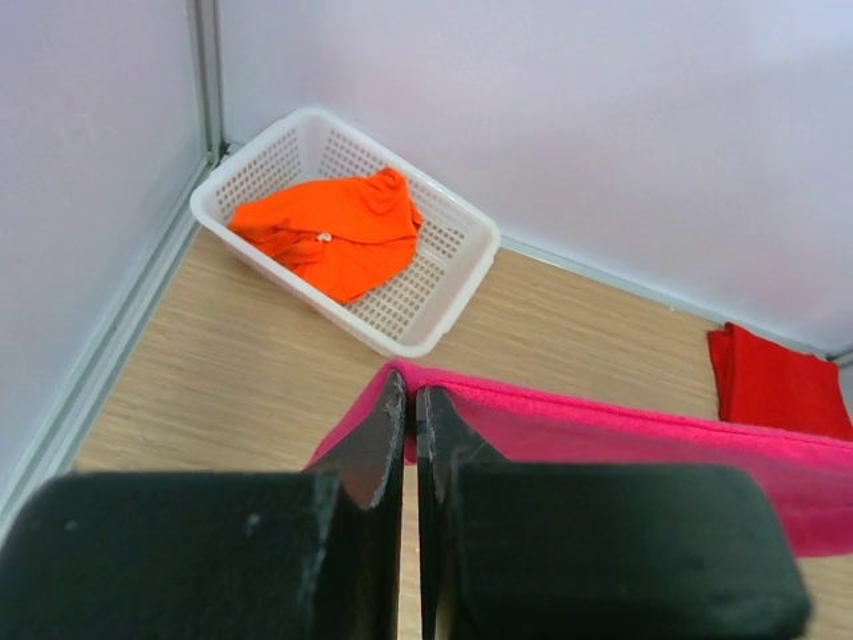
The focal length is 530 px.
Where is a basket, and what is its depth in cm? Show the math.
Location: (404, 316)
Edge pixels: (236, 152), (464, 305)
Span in pixels = √((464 - 236)² + (305 - 152)²) = 275 px
True span ≈ 35.7 cm
Depth = focal length · true span / span in pixels = 530 · 35.7 / 275 = 68.8 cm
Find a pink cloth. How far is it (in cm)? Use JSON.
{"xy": [804, 472], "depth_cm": 17.5}
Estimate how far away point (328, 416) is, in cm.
65.6
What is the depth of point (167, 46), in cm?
60.3
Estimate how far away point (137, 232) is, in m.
0.68
